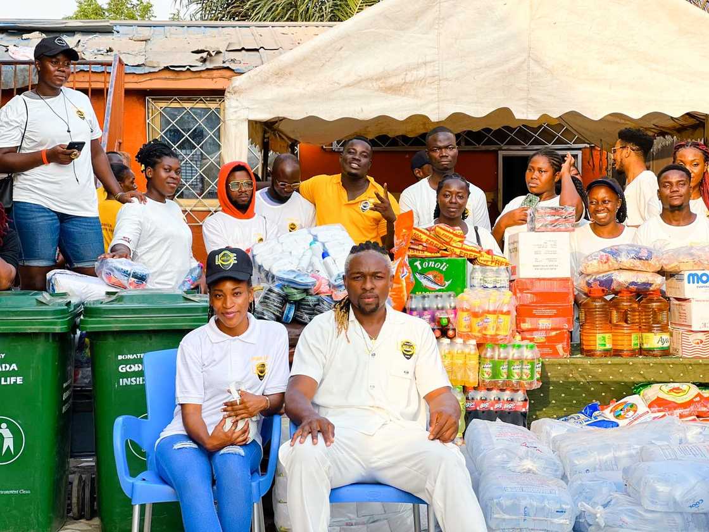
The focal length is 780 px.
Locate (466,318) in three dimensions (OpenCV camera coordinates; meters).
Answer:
(0.68, 0.32, 4.78)

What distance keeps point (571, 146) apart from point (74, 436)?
8134 mm

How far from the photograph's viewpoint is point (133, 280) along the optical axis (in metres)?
4.42

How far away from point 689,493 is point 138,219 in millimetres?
3320

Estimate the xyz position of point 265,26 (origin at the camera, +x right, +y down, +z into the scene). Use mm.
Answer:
(-1101, -2960, 9688)

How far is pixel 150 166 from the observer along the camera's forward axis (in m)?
5.01

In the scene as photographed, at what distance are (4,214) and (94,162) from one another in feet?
3.87

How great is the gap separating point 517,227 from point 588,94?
119cm

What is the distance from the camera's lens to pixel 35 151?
493 centimetres

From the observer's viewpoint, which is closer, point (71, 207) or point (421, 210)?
point (71, 207)

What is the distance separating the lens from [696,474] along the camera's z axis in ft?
11.7

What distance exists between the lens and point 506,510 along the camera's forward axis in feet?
11.7

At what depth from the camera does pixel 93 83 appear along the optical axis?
28.9 feet

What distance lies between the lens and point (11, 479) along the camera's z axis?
371 centimetres

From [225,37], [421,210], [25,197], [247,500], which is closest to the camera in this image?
[247,500]

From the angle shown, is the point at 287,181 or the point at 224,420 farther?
the point at 287,181

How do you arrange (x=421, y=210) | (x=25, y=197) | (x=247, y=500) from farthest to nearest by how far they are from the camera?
(x=421, y=210)
(x=25, y=197)
(x=247, y=500)

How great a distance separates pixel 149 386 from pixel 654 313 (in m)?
3.39

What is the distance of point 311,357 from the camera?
359 centimetres

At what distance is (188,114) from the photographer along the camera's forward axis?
9109mm

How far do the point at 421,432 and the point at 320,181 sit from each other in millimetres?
2844

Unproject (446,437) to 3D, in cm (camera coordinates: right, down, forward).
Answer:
(39, 73, 332)

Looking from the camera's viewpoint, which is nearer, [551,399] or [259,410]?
[259,410]
